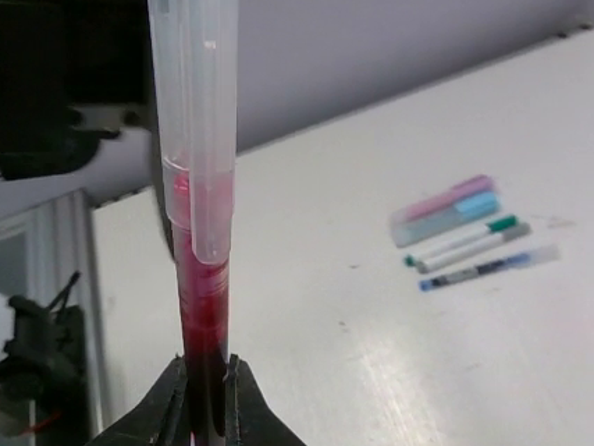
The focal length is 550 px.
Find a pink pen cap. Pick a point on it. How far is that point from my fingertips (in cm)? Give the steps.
Where the fingertips would meet: pixel (208, 373), depth ~ 14.9 cm
Pink pen cap: pixel (483, 183), depth ~ 61.3 cm
Ahead = object depth - fingertip depth = 61.3 - 14.9 = 46.4 cm
Right of the fingertips ~ 29.3 cm
Down from the fingertips ~ -15.6 cm
Total distance = sqrt(ahead**2 + right**2 + down**2) = sqrt(46.4**2 + 29.3**2 + (-15.6)**2) = 57.1 cm
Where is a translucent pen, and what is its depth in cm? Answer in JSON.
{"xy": [192, 7], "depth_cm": 7.5}
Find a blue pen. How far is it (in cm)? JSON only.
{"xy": [522, 259], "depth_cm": 57.0}
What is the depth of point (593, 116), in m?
0.623
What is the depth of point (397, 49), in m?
0.701
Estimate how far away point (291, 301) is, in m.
0.623
